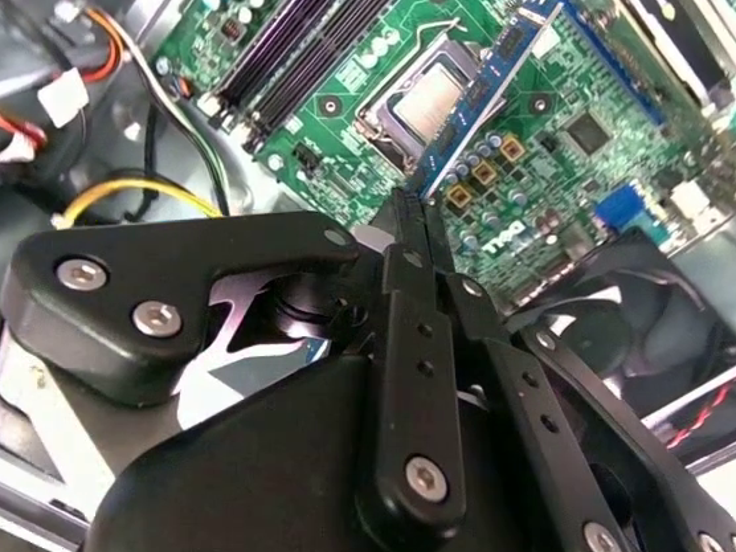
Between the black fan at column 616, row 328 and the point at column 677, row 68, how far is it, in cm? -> About 10.1 cm.
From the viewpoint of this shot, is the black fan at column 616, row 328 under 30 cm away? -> Yes.
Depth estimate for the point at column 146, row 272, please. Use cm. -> The point at column 146, row 272 sits about 8.1 cm away.
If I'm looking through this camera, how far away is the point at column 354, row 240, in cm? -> Close to 12.3 cm.
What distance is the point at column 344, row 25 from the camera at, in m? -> 0.244 m from the camera.
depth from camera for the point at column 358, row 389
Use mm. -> Its depth is about 85 mm.
